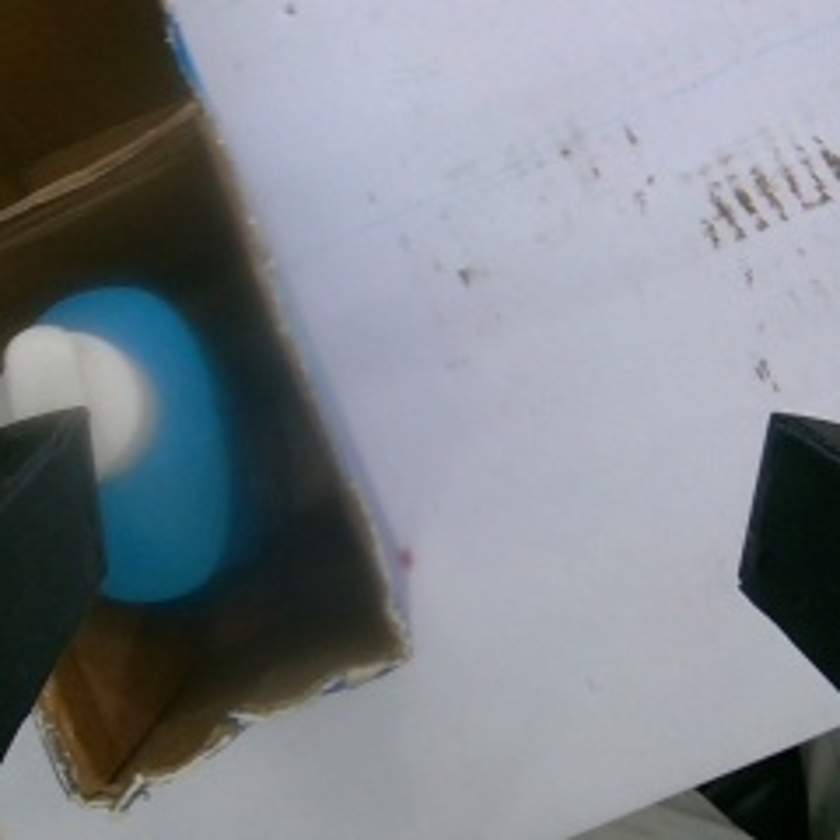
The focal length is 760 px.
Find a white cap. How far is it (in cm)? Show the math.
Location: (71, 372)
Opposite edges: (5, 359), (151, 435)
Span in the image = √((151 − 5)² + (435 − 359)²) = 165 px
Physical span ≈ 3.5 cm
Depth = focal length × physical span ÷ span in the image = 760 × 3.5 ÷ 165 = 16.1 cm
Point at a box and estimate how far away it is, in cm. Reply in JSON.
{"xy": [29, 166], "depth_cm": 36.0}
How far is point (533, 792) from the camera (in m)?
0.348
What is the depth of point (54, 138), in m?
0.351
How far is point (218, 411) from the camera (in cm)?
20.0
